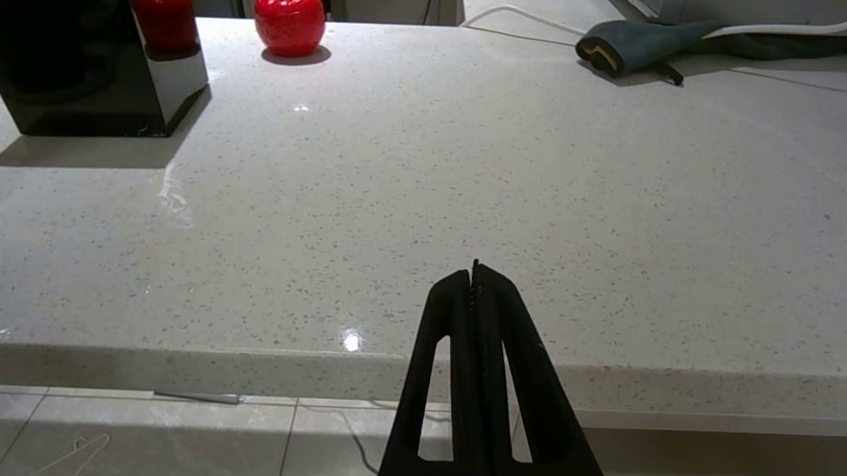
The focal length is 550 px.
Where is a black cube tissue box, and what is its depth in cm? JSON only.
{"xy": [83, 67], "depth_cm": 43.8}
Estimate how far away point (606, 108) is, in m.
0.546
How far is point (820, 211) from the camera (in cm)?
43.1
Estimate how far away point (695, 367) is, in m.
0.310
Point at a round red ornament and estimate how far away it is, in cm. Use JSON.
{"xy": [290, 22], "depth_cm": 59.1}
